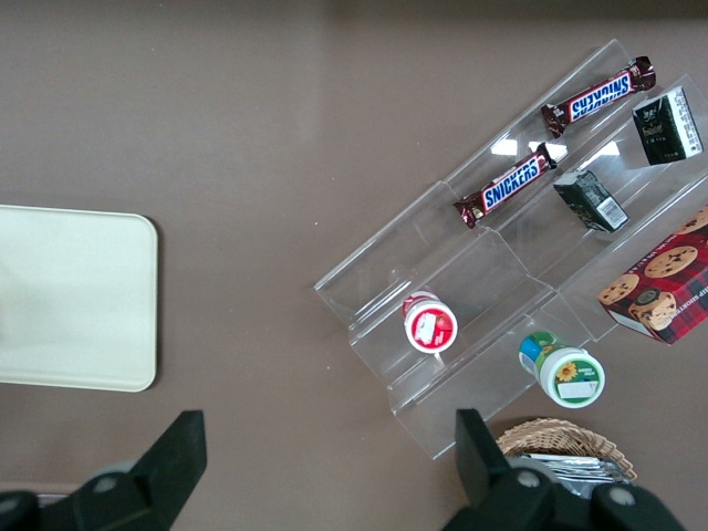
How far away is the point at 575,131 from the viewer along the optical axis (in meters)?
0.570

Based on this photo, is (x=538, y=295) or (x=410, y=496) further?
(x=410, y=496)

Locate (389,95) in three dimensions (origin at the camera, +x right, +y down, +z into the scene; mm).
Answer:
(38, -220, 581)

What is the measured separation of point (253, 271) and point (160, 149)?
0.207 m

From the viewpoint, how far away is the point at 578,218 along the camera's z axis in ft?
1.917

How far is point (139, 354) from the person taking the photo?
0.636 m

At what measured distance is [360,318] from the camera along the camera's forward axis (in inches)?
23.95

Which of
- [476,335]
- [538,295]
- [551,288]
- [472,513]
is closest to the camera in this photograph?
[472,513]

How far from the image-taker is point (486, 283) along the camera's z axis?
60.6 cm

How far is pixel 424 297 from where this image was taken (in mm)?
453

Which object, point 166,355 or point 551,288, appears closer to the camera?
point 551,288

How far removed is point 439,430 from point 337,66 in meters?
0.477

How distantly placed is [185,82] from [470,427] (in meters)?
0.609

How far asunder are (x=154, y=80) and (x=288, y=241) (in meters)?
0.278

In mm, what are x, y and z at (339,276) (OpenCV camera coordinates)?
(-30, 19, 610)

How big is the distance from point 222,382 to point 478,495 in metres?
0.583

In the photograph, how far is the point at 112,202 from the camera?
24.13 inches

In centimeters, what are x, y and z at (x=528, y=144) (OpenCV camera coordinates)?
(21.9, -15.4, 57.6)

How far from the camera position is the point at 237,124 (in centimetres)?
59.2

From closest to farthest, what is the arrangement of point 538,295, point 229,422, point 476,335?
point 538,295 < point 476,335 < point 229,422

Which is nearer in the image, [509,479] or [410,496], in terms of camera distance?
[509,479]

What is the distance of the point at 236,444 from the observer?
651 mm

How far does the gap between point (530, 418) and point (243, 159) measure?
54.2 centimetres
